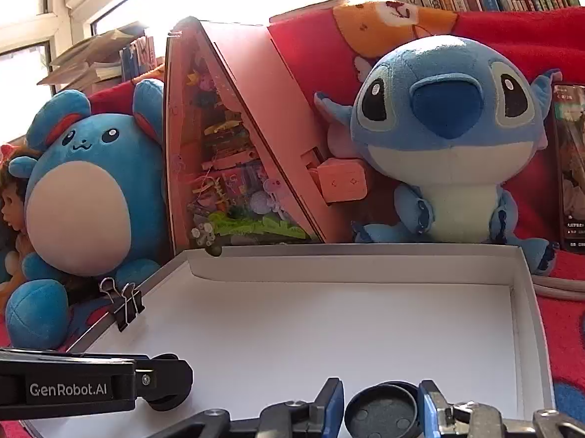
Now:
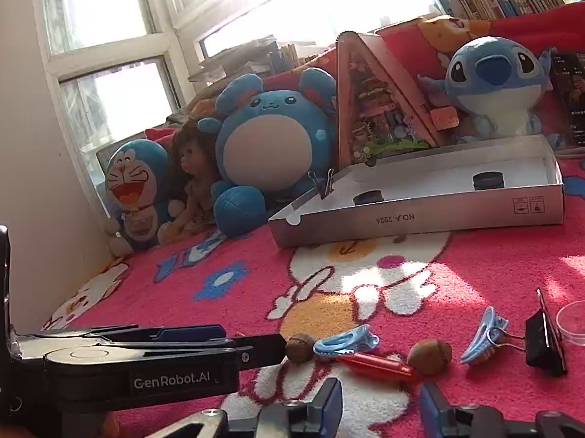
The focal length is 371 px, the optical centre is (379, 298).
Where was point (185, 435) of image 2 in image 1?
on the gripper
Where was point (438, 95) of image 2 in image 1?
[340, 137]
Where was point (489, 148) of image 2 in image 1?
[410, 258]
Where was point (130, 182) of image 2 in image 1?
out of view
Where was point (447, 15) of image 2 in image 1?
out of view
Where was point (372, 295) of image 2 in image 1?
out of view
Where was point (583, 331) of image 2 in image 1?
out of view
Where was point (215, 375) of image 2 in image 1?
moved
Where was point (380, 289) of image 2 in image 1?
out of view
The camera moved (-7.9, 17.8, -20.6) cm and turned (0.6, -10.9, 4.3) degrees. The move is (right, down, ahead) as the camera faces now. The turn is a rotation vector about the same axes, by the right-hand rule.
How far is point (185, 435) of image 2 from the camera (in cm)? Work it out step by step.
In image 1: it moves with the camera, so can't triangulate
Depth ≈ 7.6 cm
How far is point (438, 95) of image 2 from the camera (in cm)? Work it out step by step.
In image 1: (340, 137)
Lens distortion: too large to triangulate
Depth ≈ 51.4 cm
